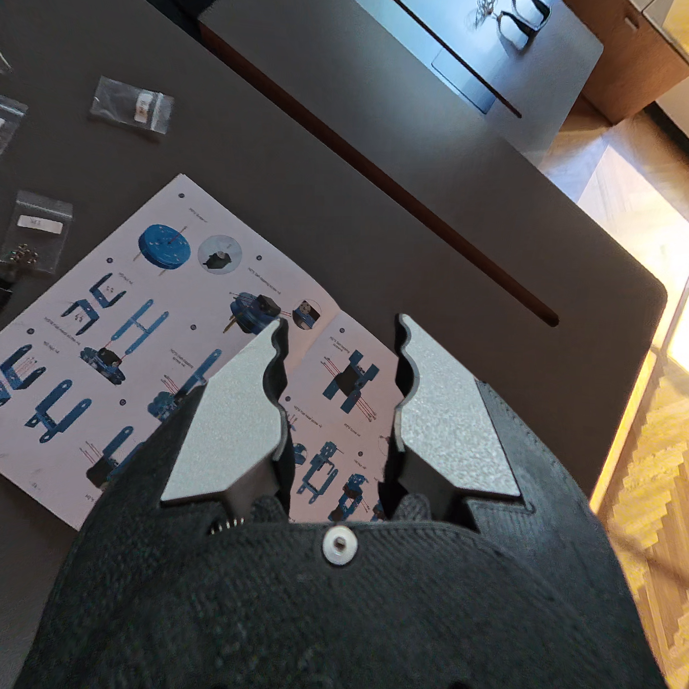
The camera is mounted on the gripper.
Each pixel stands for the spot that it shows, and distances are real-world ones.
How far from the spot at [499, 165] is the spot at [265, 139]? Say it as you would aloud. Thirty centimetres.
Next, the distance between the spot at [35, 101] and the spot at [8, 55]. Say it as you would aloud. Four centimetres.
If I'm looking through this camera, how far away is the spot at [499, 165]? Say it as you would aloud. Thirty-eight centimetres.
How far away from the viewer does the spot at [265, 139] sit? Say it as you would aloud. Thirty centimetres.
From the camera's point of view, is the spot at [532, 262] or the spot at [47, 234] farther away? The spot at [532, 262].
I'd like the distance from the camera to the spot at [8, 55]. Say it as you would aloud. Twenty-five centimetres.
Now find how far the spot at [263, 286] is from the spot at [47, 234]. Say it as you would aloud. Nineteen centimetres.
